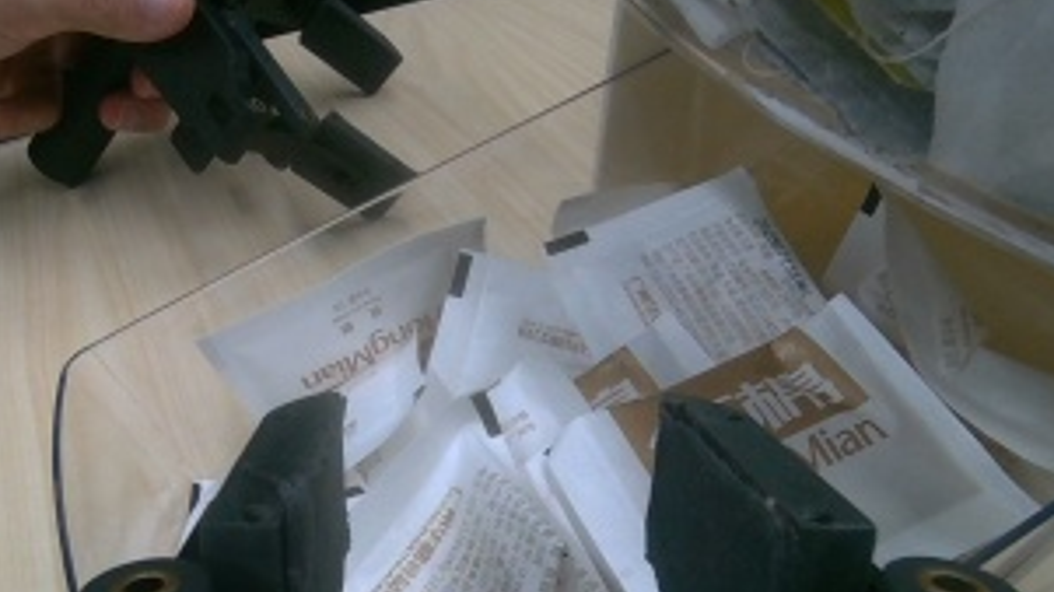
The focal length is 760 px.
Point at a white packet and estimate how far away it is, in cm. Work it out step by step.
Pixel: (691, 257)
Opposite edges: (578, 323), (783, 243)
Span in pixels = √((783 − 578)² + (323 − 243)²) = 220 px
Real span ≈ 4.6 cm
Depth = focal length × real span / span in pixels = 760 × 4.6 / 220 = 15.9 cm
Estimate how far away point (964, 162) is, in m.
0.10
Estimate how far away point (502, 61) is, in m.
0.35
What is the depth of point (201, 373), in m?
0.17
